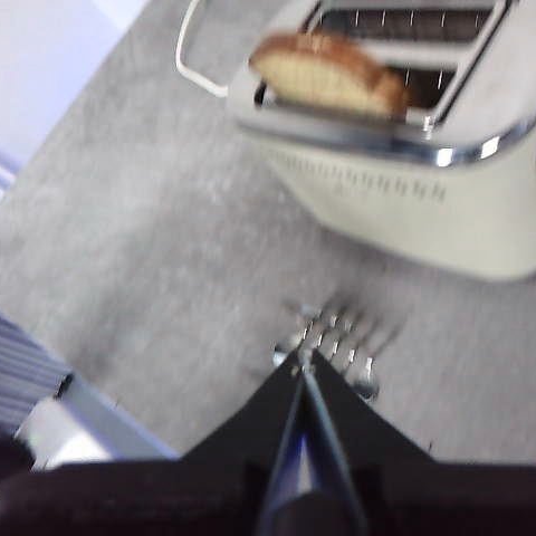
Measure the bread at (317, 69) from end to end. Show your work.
Real span ≈ 10.7 cm
Opposite edges: (251, 58), (404, 84)
Span in pixels = sqrt((404 - 251)^2 + (84 - 58)^2) = 155 px
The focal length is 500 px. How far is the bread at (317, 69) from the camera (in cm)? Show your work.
Depth = focal length * real span / span in pixels = 500 * 10.7 / 155 = 34.5 cm
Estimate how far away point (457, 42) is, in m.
0.348
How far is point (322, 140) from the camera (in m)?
0.336
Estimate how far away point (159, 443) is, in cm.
51.1
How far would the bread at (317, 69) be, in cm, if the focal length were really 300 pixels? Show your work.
Depth = focal length * real span / span in pixels = 300 * 10.7 / 155 = 20.7 cm
